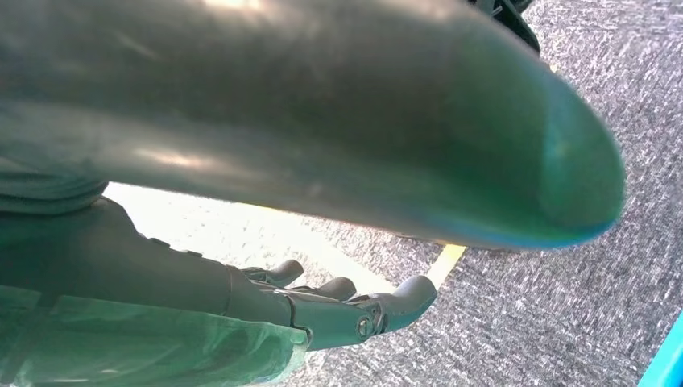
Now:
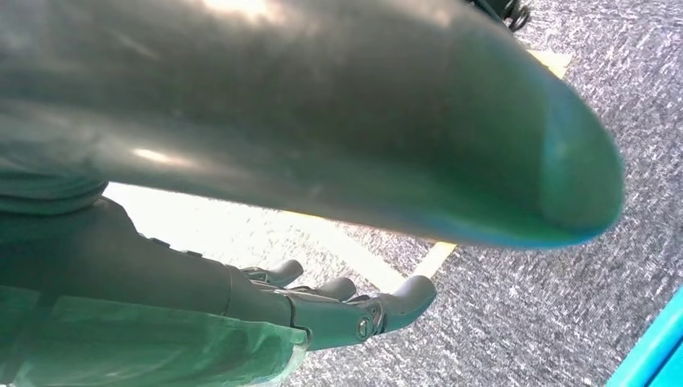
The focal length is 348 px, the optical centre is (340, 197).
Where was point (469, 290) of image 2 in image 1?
[475, 305]
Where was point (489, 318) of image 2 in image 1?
[497, 332]
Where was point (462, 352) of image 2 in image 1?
[473, 370]
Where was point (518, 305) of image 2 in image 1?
[526, 318]
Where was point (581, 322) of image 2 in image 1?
[591, 332]
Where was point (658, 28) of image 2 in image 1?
[637, 37]
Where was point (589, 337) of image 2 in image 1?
[601, 347]
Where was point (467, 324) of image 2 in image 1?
[475, 340]
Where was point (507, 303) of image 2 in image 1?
[514, 316]
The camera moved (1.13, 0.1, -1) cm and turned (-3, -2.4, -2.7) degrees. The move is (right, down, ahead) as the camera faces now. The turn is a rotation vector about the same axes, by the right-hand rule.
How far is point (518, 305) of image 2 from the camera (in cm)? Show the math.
Same point in image 1: (526, 318)
Lens distortion: small
Corrected for the turn = (526, 318) rotated by (3, 2.4, 2.7) degrees = (536, 309)
Shift in x = 536 − 518 = 18 px
Pixels from centre = 536 − 340 = 196 px
Depth = (focal length × move right − pixels from centre × move ahead) / shift = (348 × 1.13 − 196 × (-1)) / 18 = (393.24 − (-196)) / 18 = 589.24 / 18 = 32.7 cm
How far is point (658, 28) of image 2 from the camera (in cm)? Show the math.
Same point in image 1: (637, 37)
Lens distortion: small
Corrected for the turn = (637, 37) rotated by (3, 2.4, 2.7) degrees = (680, 23)
Shift in x = 680 − 658 = 22 px
Pixels from centre = 680 − 340 = 340 px
Depth = (focal length × move right − pixels from centre × move ahead) / shift = (348 × 1.13 − 340 × (-1)) / 22 = (393.24 − (-340)) / 22 = 733.24 / 22 = 33.3 cm
